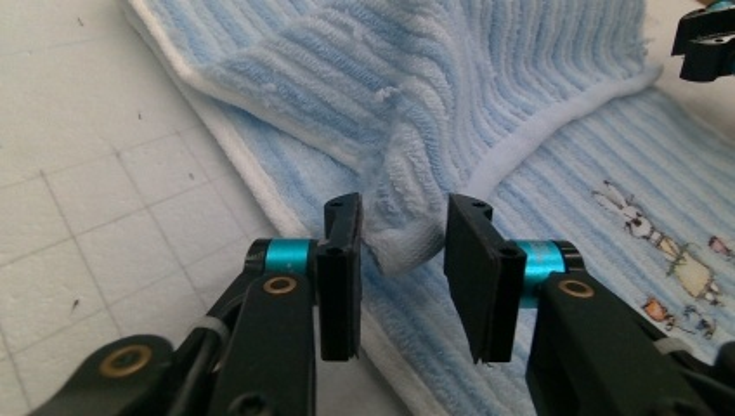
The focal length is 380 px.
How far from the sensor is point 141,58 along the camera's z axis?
0.147 meters

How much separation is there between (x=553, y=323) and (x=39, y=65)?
179 millimetres

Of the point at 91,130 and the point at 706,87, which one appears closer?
the point at 91,130

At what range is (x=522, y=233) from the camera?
0.137m

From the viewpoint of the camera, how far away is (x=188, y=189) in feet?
0.397

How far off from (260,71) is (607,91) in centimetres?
19.9

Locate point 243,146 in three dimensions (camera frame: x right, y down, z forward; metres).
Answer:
(-0.045, -0.022, 0.136)

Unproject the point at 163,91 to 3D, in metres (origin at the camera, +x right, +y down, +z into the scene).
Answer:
(-0.077, -0.044, 0.141)

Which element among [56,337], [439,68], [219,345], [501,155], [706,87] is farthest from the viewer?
[706,87]

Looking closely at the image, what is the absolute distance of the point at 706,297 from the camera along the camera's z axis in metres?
0.155

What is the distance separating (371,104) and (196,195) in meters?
0.064

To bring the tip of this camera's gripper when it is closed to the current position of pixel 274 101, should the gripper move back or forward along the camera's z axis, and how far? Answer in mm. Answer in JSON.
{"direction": "forward", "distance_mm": 19}

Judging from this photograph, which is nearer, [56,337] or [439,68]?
[56,337]

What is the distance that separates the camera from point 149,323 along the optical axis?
0.097 m

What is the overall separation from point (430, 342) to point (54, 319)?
0.327 feet

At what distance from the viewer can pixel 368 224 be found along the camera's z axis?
104mm

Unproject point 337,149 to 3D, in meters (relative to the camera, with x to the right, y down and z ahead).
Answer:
(-0.011, -0.020, 0.130)

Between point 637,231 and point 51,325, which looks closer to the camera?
point 51,325

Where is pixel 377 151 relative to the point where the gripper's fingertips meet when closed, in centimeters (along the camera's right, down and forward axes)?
(-0.7, -2.6, 1.1)

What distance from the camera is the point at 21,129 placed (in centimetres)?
11.8

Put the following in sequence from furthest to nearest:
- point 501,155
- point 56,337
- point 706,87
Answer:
point 706,87
point 501,155
point 56,337

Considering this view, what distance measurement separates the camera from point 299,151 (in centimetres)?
13.6

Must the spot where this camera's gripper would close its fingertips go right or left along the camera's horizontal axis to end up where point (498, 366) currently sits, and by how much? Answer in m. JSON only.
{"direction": "right", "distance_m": 0.027}

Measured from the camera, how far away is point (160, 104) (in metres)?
0.137

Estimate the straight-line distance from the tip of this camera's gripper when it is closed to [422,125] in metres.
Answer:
0.033

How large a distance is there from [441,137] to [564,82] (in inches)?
5.03

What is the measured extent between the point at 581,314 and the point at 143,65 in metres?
0.166
